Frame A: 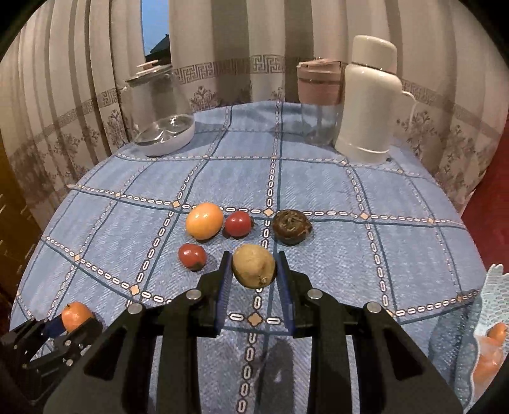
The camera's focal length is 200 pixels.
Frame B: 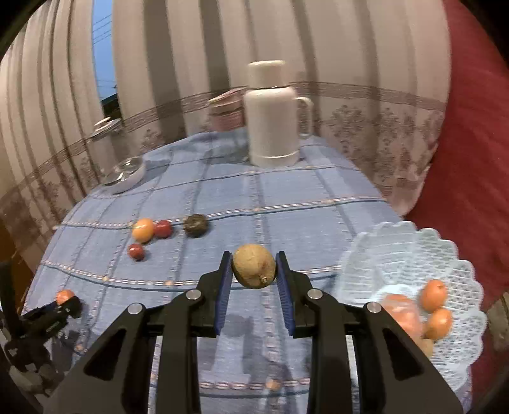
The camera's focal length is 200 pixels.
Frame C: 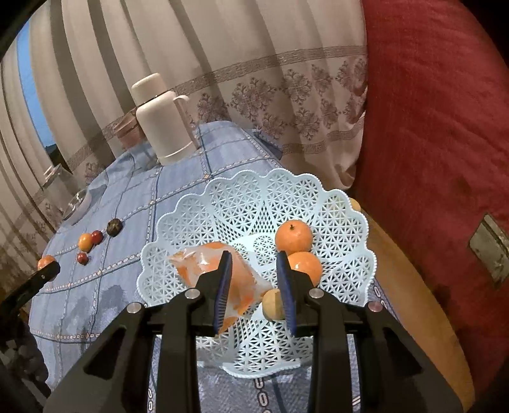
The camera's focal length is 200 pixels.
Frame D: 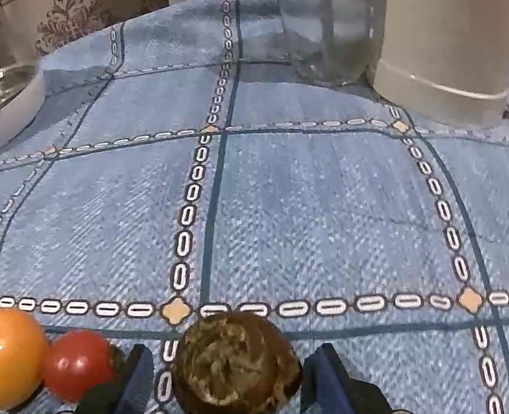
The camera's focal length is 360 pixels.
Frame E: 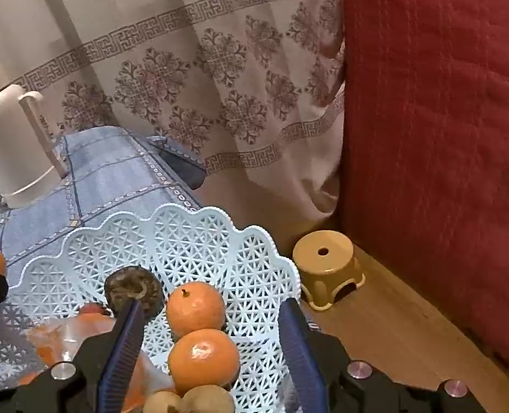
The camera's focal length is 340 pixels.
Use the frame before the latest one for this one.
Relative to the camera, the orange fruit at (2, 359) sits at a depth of 96 mm.
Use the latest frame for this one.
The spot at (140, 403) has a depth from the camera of 158 mm.
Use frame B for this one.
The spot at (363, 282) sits 179 mm from the camera.
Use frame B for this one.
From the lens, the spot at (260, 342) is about 164 mm away.
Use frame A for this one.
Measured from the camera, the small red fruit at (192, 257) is 176 mm away.
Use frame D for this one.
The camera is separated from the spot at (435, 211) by 161 mm.
